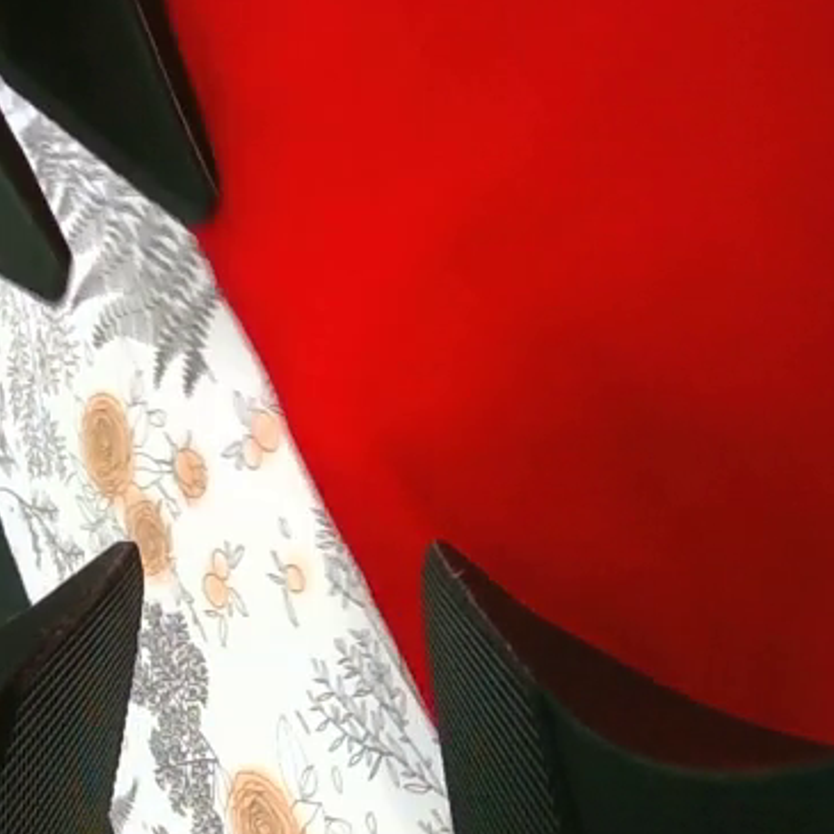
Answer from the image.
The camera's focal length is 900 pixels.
If the left and right halves of the photo were swapped, would the part of the red cloth at (x=611, y=245) end up in the right half? -> No
Panning which way, left or right, would be a mistake if you want the floral table cover at (x=279, y=816) centred in the shot? -> Right
Where should a highlight box go to cover the red cloth at (x=611, y=245), left or right? -> Right
